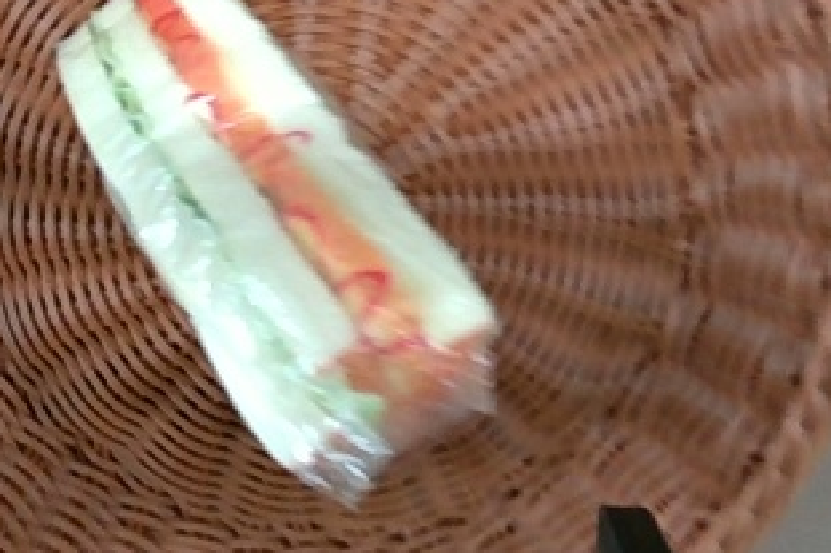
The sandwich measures 4.9 cm across.
